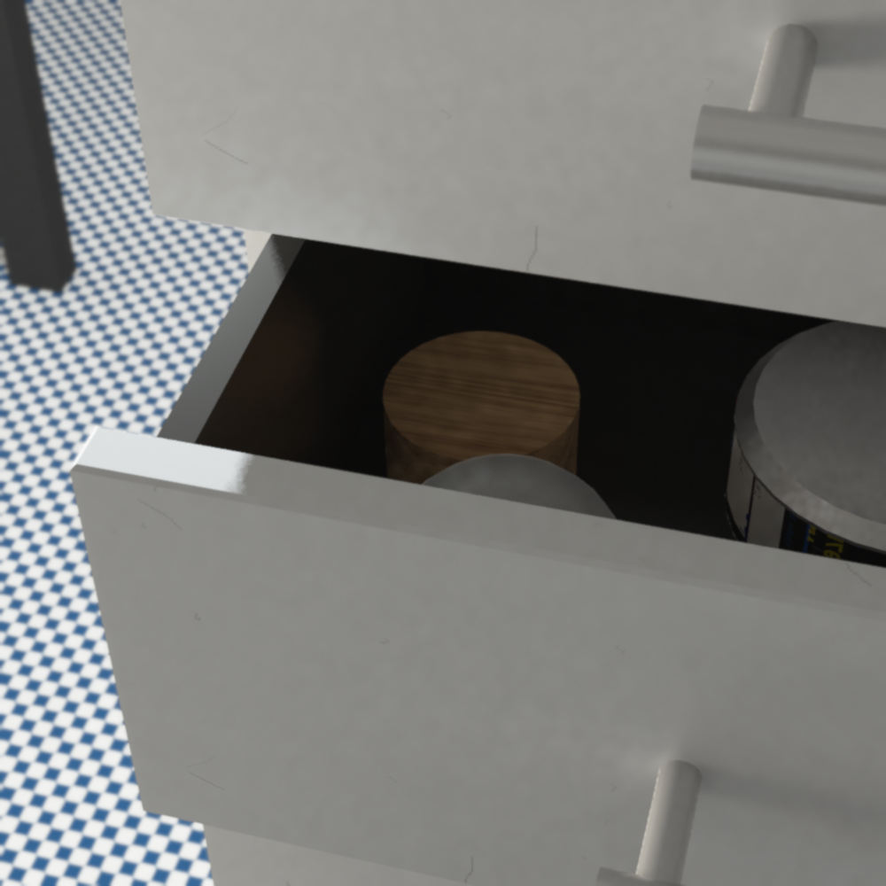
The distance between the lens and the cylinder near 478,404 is 44.5 centimetres.
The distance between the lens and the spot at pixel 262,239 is 47.4 centimetres.
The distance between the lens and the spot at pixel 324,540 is 31.5 centimetres.
